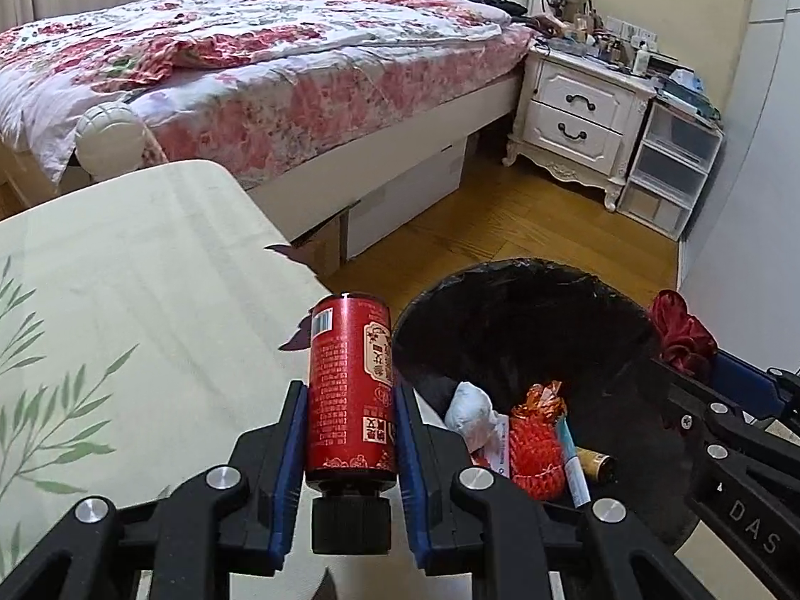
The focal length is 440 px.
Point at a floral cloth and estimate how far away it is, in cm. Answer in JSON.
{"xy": [247, 75], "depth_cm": 62.4}
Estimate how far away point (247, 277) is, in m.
0.235
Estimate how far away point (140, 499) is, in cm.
13.6
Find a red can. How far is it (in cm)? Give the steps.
Pixel: (350, 462)
Opposite edges: (308, 423), (392, 423)
Apparent size = 392 − 308 = 84 px
Physical size ≈ 2.0 cm
Distance = focal length × physical size / apparent size = 440 × 2.0 / 84 = 10.5 cm
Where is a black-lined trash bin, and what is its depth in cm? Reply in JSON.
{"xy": [512, 325], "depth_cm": 38.0}
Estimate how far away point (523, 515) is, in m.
0.066
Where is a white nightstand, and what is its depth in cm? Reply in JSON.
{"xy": [579, 123], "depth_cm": 146.8}
